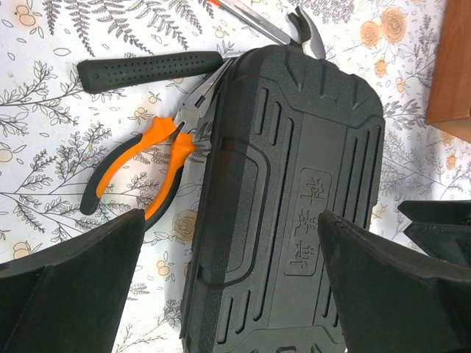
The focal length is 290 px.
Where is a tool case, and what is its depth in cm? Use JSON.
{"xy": [298, 135], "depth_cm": 20.2}
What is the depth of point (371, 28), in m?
0.31
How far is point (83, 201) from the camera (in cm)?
20.0
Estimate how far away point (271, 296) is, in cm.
20.0
